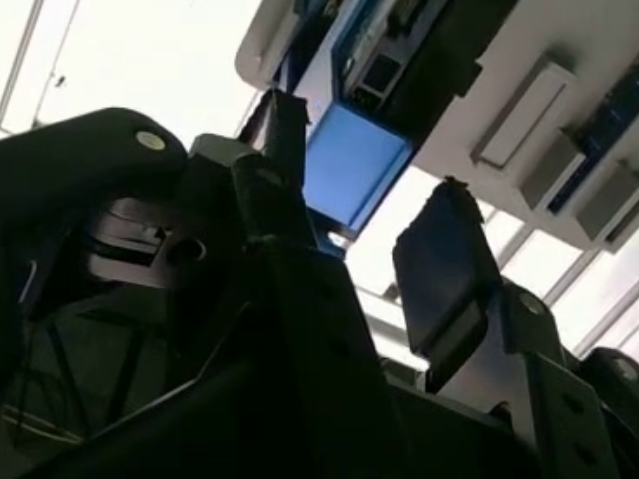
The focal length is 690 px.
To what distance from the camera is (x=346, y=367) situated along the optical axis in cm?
7.8

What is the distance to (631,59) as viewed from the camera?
0.996 ft

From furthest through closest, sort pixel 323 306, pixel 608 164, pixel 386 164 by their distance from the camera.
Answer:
pixel 608 164 > pixel 386 164 > pixel 323 306

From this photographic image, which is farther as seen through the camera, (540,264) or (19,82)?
(540,264)

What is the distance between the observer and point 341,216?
0.552ft

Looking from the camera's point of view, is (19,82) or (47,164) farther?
(19,82)

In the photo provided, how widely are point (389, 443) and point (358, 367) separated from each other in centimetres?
1.1

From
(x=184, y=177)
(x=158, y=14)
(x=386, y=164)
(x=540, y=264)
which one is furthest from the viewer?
(x=540, y=264)

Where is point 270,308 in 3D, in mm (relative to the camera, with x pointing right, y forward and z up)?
(-6, 85, -8)

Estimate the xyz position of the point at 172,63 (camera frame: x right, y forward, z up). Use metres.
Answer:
(-0.067, 0.311, 0.080)

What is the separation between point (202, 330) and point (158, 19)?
0.762ft

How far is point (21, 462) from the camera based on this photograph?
6.6cm

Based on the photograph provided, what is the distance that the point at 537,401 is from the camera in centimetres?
9.1

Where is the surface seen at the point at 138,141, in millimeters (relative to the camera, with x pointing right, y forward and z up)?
(-27, 103, 15)

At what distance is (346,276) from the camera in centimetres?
9.3

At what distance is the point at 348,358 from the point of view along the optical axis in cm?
8.0

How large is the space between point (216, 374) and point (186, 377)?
0.017 m

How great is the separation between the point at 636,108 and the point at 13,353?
0.288 metres

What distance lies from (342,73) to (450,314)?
0.065 meters

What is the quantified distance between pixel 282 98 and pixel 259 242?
65 mm

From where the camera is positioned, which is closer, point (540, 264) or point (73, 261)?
point (73, 261)

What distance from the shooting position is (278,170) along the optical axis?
118mm

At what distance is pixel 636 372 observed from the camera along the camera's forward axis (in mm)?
118
